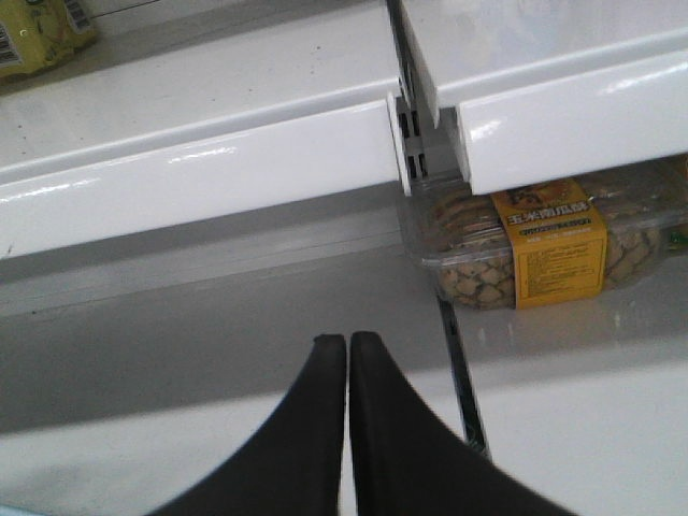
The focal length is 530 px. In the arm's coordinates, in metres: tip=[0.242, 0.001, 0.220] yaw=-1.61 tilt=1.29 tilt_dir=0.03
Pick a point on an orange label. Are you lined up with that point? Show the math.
Orange label: pixel (536, 252)
Spot straight below the gripper: below the image
Offset right in the image ≈ 0.115 m
Offset up in the image ≈ 0.256 m
Image right, in the arm's axes = (cos(yaw), sin(yaw)) = (cos(-1.61), sin(-1.61)) = (-0.039, -0.999)
Image up, in the arm's axes = (-sin(yaw), cos(yaw)) = (0.999, -0.039)
Move = offset right × image right + offset up × image up = 0.115 × (-0.039, -0.999) + 0.256 × (0.999, -0.039) = (0.251, -0.125) m
Goal = tip + move = (0.242, 0.001) + (0.251, -0.125) = (0.493, -0.124) m
Distance to move = √(0.251² + (-0.125)²) = 0.280 m
Lined up (within 0.02 m)? 0.280 ≥ 0.02, so no
